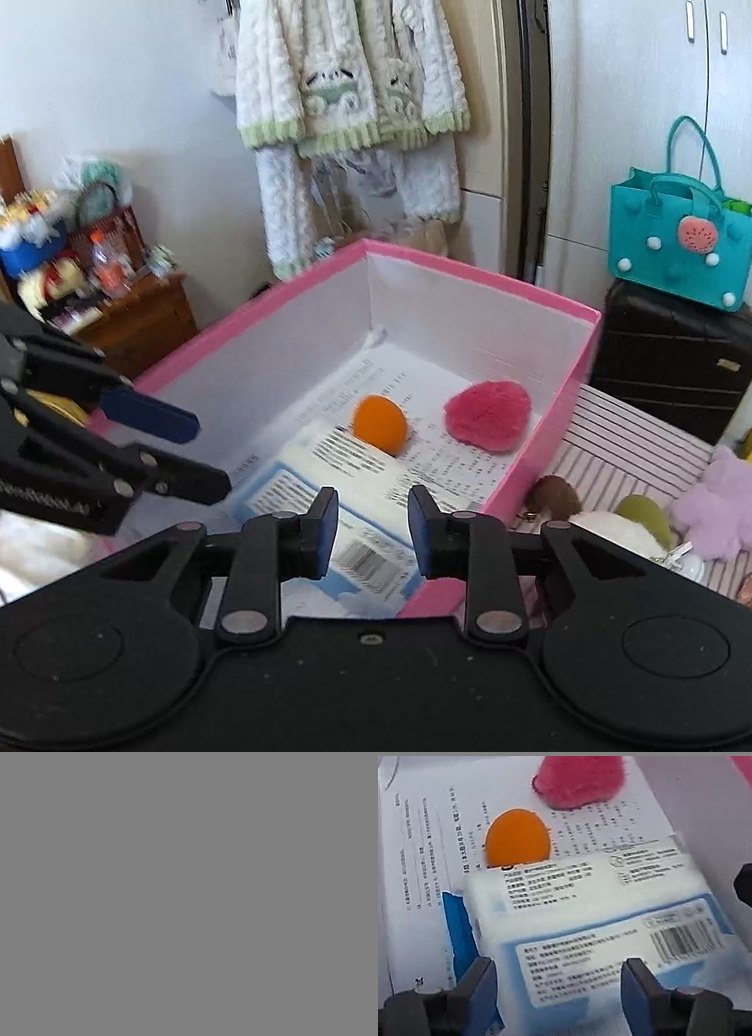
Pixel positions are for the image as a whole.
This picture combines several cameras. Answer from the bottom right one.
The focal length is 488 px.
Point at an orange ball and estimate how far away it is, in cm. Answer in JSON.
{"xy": [517, 847], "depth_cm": 28.1}
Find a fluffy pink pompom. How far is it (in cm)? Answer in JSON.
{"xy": [581, 768], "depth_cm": 33.0}
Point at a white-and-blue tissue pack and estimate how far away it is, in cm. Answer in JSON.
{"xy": [604, 924], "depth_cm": 25.4}
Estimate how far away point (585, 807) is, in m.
0.349
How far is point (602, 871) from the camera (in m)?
0.273
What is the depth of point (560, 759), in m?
0.332
